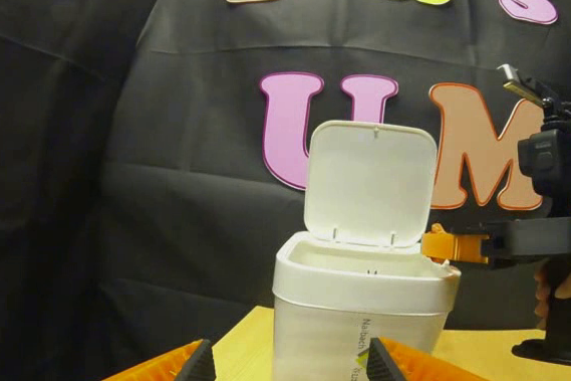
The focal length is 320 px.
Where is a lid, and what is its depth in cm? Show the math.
Position in the image: (371, 161)
Edges: (308, 178), (433, 189)
Size in pixels = sqrt((433 - 308)^2 + (189 - 178)^2) = 125 px
Real size: about 19.1 cm
Distance from the camera = focal length * real size / size in pixels = 320 * 19.1 / 125 = 48.9 cm
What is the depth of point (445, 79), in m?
0.603
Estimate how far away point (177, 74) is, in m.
0.729
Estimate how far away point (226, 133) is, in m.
0.725
